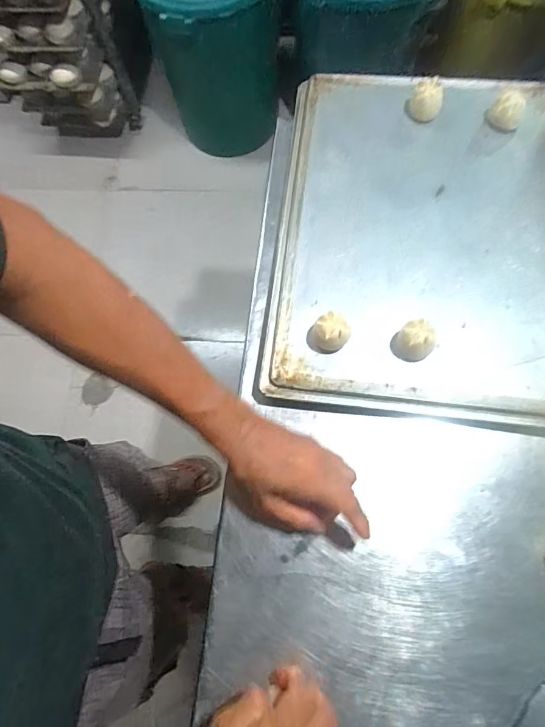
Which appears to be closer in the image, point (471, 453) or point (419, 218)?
point (471, 453)

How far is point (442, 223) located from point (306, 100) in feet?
0.816

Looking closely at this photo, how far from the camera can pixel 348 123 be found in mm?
551

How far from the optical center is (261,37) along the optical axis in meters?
1.184

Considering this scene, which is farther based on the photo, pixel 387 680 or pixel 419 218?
pixel 419 218

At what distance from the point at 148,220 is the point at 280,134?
1.084 meters

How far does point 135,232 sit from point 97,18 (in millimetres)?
620

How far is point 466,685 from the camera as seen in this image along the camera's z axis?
14.35 inches

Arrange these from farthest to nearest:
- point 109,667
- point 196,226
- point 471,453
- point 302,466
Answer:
point 196,226 > point 109,667 > point 471,453 > point 302,466

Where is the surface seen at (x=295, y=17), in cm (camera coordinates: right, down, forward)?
(6.1, -93.2, 112.8)

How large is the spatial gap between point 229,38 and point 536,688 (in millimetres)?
1492

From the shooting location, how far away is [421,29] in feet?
4.065

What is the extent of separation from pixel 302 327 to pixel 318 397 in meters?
0.081

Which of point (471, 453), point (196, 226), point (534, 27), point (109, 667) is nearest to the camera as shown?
point (471, 453)

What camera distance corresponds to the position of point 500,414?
418 millimetres

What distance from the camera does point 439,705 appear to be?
360mm

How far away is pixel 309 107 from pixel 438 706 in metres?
0.669

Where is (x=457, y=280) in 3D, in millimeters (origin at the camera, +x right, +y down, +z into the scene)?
(208, -92, 469)

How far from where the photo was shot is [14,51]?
1.234m

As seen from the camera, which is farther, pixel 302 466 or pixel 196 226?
pixel 196 226

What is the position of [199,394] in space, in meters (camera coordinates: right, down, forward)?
(-0.065, 0.027, 0.372)

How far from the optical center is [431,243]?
48.9 cm

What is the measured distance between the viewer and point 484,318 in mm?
453
